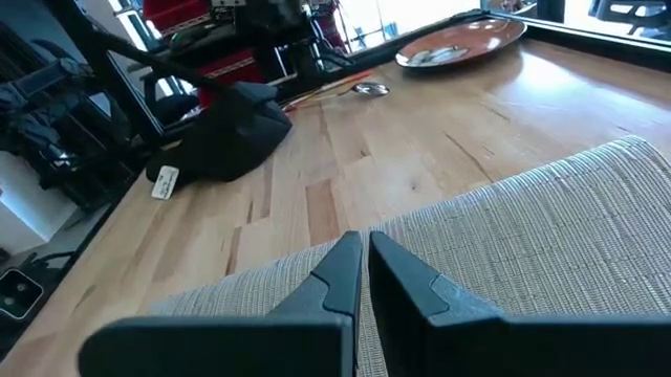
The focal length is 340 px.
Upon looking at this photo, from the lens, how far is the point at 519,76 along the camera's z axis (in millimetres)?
456

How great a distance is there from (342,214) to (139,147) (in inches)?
23.26

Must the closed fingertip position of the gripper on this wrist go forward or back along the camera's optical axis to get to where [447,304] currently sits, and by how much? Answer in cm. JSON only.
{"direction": "back", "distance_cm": 4.7}

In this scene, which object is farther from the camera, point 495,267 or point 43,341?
point 43,341

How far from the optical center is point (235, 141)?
48.7 cm

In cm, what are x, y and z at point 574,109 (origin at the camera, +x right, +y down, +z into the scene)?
(25.3, -8.5, 35.6)

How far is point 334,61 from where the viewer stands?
0.727 meters

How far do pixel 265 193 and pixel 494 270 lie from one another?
280 millimetres

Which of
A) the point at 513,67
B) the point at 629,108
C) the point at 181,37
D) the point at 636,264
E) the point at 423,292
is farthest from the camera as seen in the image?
the point at 181,37

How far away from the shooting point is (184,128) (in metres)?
0.724

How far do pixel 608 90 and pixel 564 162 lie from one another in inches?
8.05

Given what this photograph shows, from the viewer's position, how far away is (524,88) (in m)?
0.428

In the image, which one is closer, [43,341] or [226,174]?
[43,341]

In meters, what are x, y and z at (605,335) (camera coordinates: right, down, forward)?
(0.028, 0.015, 0.034)

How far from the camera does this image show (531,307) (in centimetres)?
19.2

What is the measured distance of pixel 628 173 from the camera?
21.7 centimetres

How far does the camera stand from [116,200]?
1.871 feet

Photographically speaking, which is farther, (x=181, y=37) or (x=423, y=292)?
(x=181, y=37)

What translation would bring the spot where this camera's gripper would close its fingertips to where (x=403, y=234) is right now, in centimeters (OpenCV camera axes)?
(3.9, 1.5, 14.1)

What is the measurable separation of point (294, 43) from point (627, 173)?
0.590m

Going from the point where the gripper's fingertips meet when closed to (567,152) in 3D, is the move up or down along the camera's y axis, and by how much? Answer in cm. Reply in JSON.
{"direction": "up", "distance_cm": 5.2}

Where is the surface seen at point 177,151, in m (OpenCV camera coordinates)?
(-0.245, -0.059, 0.526)

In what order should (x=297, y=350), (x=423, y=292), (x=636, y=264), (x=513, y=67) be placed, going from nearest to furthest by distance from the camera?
1. (x=297, y=350)
2. (x=423, y=292)
3. (x=636, y=264)
4. (x=513, y=67)

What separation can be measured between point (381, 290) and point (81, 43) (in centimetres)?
75.3

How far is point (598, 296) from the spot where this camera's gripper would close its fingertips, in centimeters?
16.4

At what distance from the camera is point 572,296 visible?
7.56 inches

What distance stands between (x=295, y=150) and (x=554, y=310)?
378 millimetres
